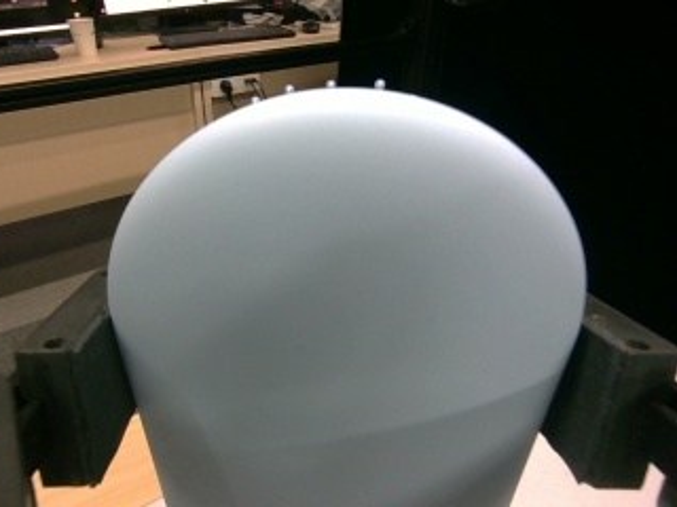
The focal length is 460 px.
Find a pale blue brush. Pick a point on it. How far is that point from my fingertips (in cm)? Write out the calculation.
Where the fingertips would meet: pixel (321, 284), depth ≈ 11.4 cm
Pale blue brush: pixel (348, 307), depth ≈ 6.6 cm
Ahead = object depth − fingertip depth = 6.6 − 11.4 = -4.8 cm
Right of the fingertips ≈ 0.0 cm
Down from the fingertips ≈ 0.0 cm
Straight-line distance = √(ahead² + right² + down²) = √((-4.8)² + 0.0² + 0.0²) = 4.8 cm
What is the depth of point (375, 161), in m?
0.063
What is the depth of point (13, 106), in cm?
82.0
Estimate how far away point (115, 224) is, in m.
2.009
